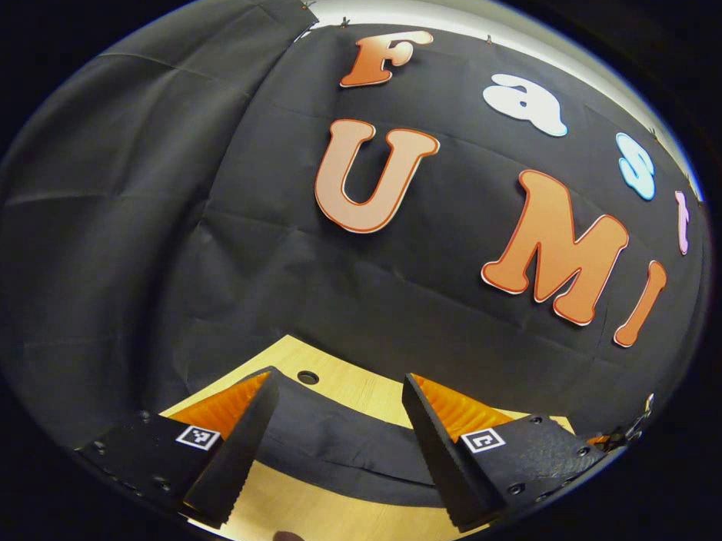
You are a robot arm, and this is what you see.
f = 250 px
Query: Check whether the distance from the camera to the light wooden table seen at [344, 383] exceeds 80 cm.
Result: no
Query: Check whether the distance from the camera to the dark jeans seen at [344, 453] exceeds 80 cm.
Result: no
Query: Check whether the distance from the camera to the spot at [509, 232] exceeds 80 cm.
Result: no
